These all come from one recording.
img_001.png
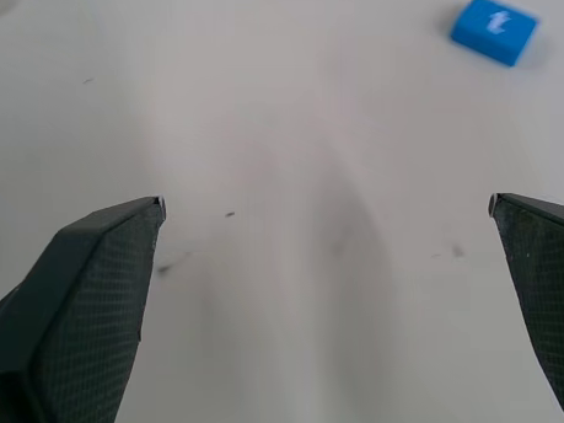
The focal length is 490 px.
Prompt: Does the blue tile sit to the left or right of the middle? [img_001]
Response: right

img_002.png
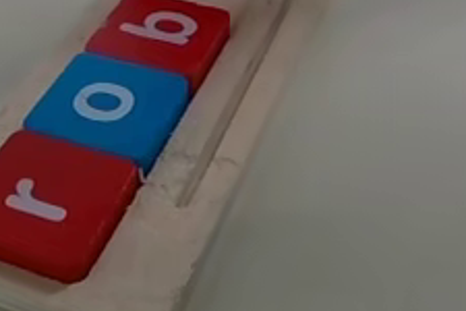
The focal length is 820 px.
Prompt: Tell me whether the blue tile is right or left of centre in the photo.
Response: left

